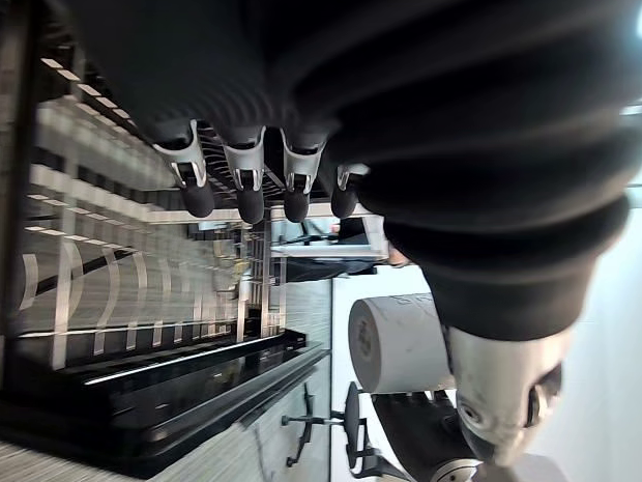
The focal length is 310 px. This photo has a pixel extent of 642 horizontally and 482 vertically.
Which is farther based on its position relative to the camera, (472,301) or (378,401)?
(378,401)

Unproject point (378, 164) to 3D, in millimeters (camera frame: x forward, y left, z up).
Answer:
(68, -12, 17)

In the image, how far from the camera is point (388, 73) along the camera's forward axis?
54mm

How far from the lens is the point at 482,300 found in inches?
3.98

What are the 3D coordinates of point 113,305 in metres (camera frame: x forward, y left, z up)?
(0.305, 0.199, -0.062)

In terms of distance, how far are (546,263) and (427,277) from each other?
0.142 feet

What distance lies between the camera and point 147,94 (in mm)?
71

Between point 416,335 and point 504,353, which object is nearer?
point 504,353

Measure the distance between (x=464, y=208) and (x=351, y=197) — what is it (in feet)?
0.371

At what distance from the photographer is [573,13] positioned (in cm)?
4.5

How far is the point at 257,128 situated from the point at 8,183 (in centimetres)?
24.2

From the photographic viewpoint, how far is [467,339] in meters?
0.128

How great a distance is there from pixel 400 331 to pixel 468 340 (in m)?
0.112

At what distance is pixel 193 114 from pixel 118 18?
0.075 ft

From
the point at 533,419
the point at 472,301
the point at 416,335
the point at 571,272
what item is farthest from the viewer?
the point at 416,335

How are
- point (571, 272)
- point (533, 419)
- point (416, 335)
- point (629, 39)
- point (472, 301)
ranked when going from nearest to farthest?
point (629, 39) → point (571, 272) → point (472, 301) → point (533, 419) → point (416, 335)

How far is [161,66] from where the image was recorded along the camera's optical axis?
0.207ft

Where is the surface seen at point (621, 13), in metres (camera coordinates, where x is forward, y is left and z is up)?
(0.047, -0.046, 0.035)

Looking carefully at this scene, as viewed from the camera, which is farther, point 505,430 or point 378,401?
point 378,401

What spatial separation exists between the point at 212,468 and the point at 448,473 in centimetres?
104.2

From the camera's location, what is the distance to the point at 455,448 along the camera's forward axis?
23.1 cm

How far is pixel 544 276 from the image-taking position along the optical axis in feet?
0.227

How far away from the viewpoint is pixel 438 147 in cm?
5.7
